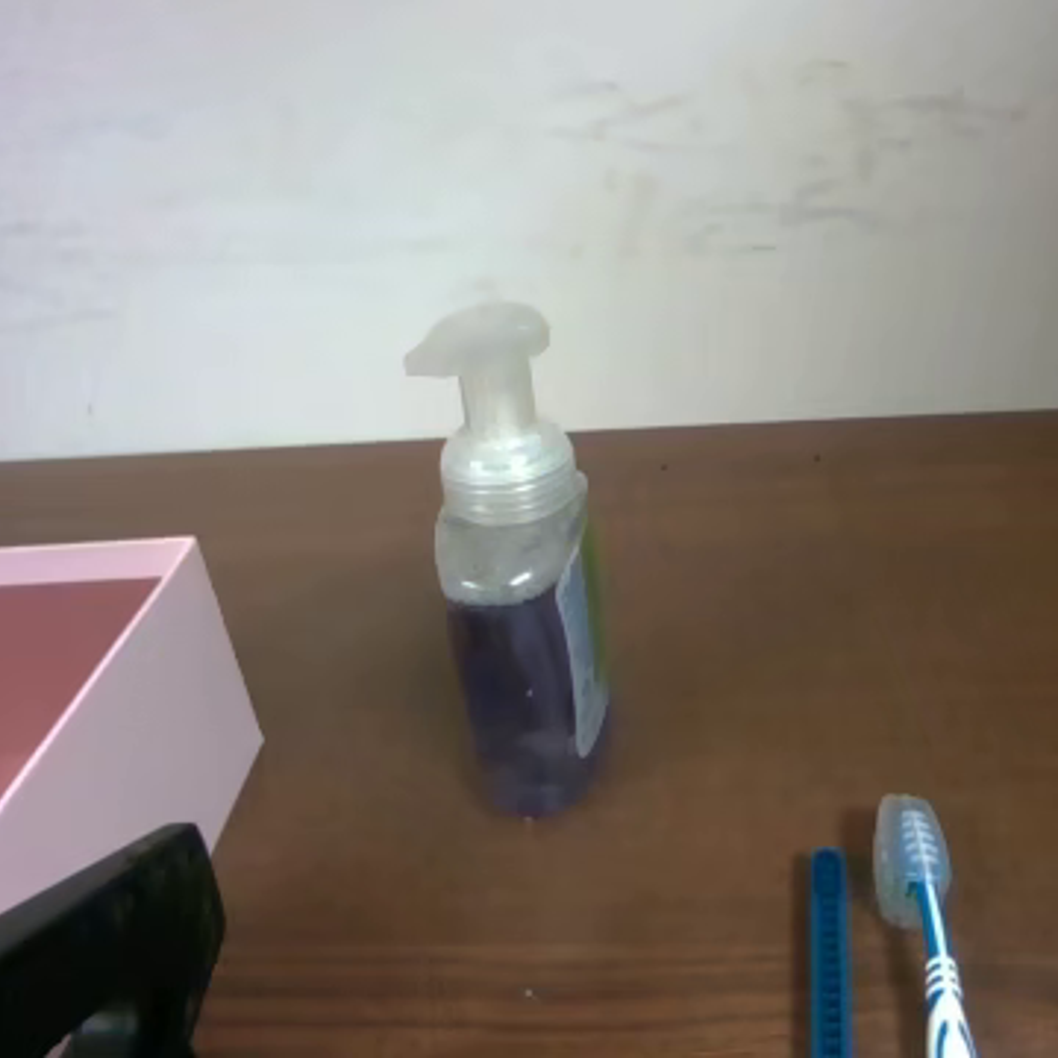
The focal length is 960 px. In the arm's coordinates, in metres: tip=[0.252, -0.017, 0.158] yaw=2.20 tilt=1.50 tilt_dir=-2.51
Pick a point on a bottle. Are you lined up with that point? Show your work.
Bottle: at (515, 553)
Where the gripper would land if lowered vertically: below the image
Offset right in the image ≈ -0.050 m
Offset up in the image ≈ 0.180 m
Image right, in the arm's axes = (cos(yaw), sin(yaw)) = (cos(2.20), sin(2.20)) = (-0.589, 0.808)
Image up, in the arm's axes = (-sin(yaw), cos(yaw)) = (-0.808, -0.589)
Move = offset right × image right + offset up × image up = -0.050 × (-0.589, 0.808) + 0.180 × (-0.808, -0.589) = (-0.116, -0.146) m
New position = tip + move = (0.252, -0.017) + (-0.116, -0.146) = (0.136, -0.163) m
Distance to move = √((-0.116)² + (-0.146)²) = 0.186 m
Lined up (within 0.02 m)? 0.186 ≥ 0.02, so no
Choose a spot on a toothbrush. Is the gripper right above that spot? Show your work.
Toothbrush: at (906, 841)
Where the gripper would land if lowered vertically: below the image
Offset right in the image ≈ 0.066 m
Offset up in the image ≈ 0.141 m
Image right, in the arm's axes = (cos(yaw), sin(yaw)) = (cos(2.20), sin(2.20)) = (-0.589, 0.808)
Image up, in the arm's axes = (-sin(yaw), cos(yaw)) = (-0.808, -0.589)
Move = offset right × image right + offset up × image up = 0.066 × (-0.589, 0.808) + 0.141 × (-0.808, -0.589) = (-0.153, -0.030) m
New position = tip + move = (0.252, -0.017) + (-0.153, -0.030) = (0.099, -0.047) m
Distance to move = √((-0.153)² + (-0.030)²) = 0.156 m
Lined up (within 0.02 m)? 0.156 ≥ 0.02, so no
